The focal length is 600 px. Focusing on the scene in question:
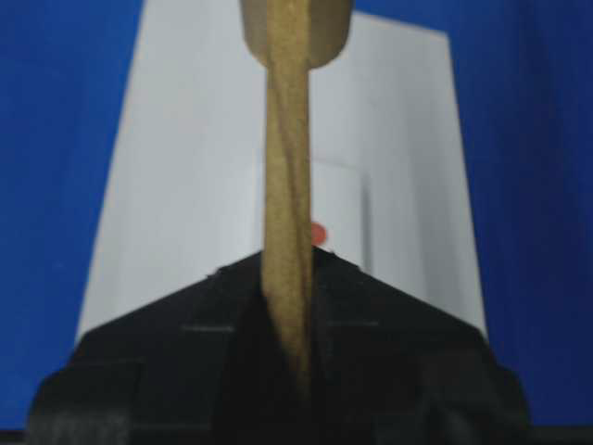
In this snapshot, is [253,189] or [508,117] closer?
[253,189]

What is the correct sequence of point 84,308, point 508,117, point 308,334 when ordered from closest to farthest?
point 308,334, point 84,308, point 508,117

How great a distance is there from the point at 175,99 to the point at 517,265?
0.807ft

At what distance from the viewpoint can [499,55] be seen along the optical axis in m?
0.487

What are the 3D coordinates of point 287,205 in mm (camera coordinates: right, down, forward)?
(-1, -5, 116)

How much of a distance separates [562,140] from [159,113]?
303mm

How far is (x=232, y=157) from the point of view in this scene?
369mm

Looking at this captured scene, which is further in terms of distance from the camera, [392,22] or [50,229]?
[392,22]

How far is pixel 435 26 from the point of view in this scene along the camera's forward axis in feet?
1.582

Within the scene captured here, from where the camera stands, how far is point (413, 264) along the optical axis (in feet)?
1.210

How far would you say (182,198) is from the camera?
1.138 ft

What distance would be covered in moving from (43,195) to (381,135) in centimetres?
21.7

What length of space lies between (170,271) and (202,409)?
0.875ft

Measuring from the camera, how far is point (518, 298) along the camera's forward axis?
15.16 inches

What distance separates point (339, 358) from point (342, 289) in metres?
0.030

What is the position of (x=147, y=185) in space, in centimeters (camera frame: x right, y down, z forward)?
(-8.3, -2.6, 34.5)

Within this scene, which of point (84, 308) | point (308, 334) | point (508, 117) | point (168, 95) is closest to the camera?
point (308, 334)

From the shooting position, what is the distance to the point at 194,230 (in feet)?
1.114

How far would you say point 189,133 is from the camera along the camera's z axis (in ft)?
1.209

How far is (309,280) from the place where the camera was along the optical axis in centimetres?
11.5

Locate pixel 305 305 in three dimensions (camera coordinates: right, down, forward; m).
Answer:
(0.002, 0.014, 0.113)

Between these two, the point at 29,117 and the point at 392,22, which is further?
the point at 392,22

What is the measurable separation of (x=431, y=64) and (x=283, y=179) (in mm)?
372
